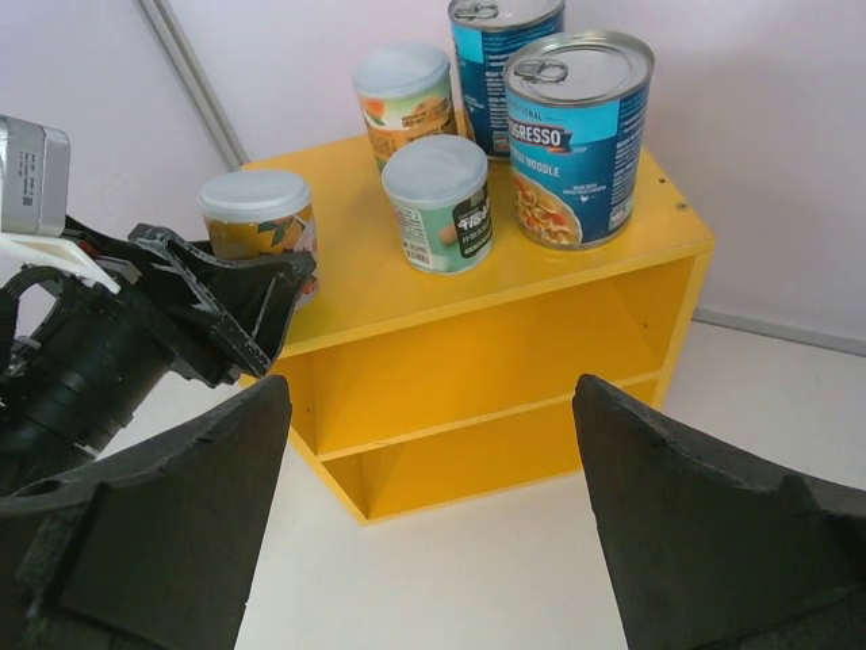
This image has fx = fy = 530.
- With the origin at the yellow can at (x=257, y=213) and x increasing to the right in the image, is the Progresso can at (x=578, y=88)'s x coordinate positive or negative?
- positive
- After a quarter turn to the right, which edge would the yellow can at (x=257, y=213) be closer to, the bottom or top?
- top
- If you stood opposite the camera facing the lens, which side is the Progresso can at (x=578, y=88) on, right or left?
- left
